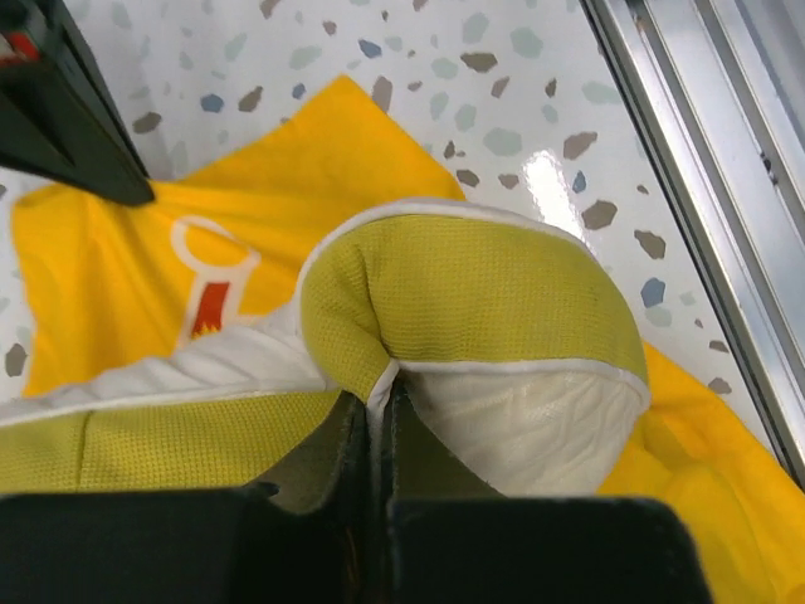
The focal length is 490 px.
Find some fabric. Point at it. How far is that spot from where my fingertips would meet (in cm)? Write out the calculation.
Where the fingertips would meet: pixel (383, 387), depth ≈ 14.8 cm
Fabric: pixel (144, 279), depth ≈ 24.5 cm
Forward = object depth − fingertip depth = 24.5 − 14.8 = 9.7 cm
Right of the fingertips ≈ -12.6 cm
Down from the fingertips ≈ -3.8 cm
Straight-line distance = √(forward² + right² + down²) = √(9.7² + (-12.6)² + (-3.8)²) = 16.3 cm
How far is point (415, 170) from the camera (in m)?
0.27
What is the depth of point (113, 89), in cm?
31.3
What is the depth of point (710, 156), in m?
0.26
